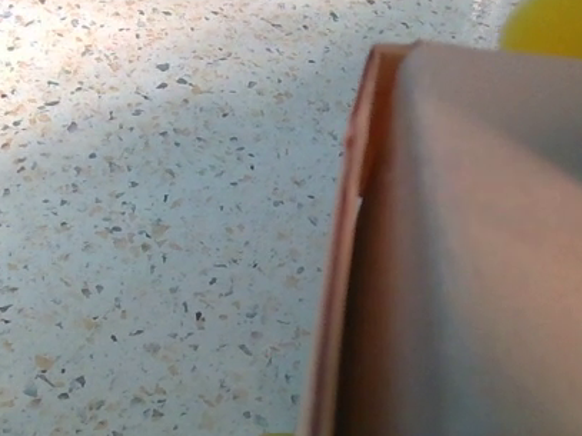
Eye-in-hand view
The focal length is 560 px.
Measured from the camera, the closer of pixel [92, 388] and pixel [152, 116] is pixel [92, 388].
Relative to the camera, pixel [205, 132] sits at a depth of 174 mm.
Measured from the camera, pixel [278, 13] is 216 mm away.
A string stretched from pixel [282, 342] to pixel [186, 120] would measure 79 mm.
The estimated distance from pixel [152, 116] to pixel [92, 388] is 87 mm.
The distance from the camera to pixel [186, 120] minus the distance to pixel [282, 342] comes out to 40 mm.
Relative to the camera, pixel [10, 13] sits at a depth of 195 mm.
A string stretched from pixel [10, 13] to pixel [278, 13] would measure 93 mm.
